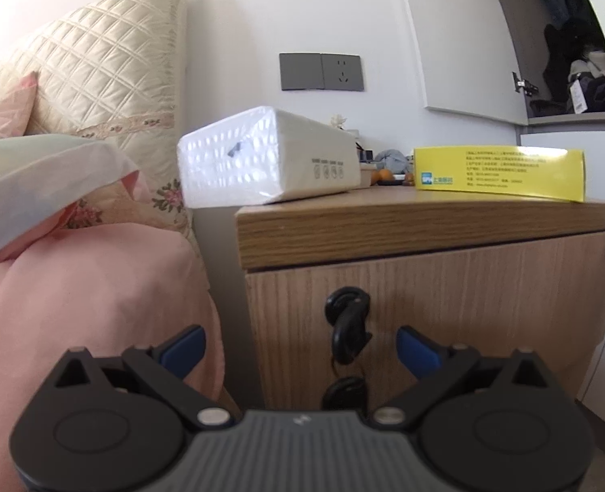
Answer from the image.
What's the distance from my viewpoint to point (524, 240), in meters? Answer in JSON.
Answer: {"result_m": 0.158}
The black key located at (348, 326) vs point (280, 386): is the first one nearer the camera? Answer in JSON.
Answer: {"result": true}
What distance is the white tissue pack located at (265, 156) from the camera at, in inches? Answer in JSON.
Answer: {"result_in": 6.4}
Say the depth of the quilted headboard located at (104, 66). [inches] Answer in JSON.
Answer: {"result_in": 13.5}
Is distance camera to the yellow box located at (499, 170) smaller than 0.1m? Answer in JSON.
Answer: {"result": false}
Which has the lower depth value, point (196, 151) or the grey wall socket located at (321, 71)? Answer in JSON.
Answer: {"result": "point (196, 151)"}
